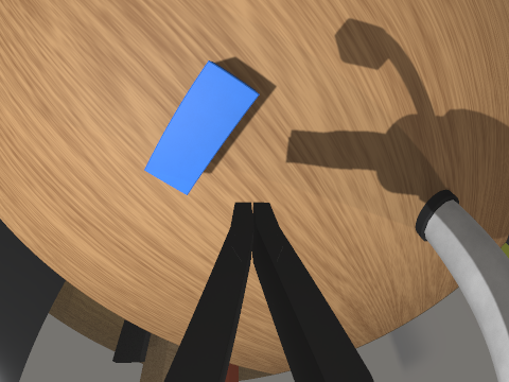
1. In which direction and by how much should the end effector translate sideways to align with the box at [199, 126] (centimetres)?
Left by 3.4 cm.
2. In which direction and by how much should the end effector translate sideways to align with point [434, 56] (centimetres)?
Right by 21.5 cm.
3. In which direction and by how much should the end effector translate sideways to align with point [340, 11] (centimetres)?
Right by 8.7 cm.
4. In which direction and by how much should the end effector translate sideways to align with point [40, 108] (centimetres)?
Left by 23.7 cm.
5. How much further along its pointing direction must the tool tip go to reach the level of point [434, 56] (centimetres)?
10.7 cm.
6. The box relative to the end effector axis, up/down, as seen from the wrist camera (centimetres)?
Up by 3.5 cm.
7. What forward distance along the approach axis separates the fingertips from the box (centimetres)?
6.3 cm.
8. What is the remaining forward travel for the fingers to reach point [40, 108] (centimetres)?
11.0 cm.
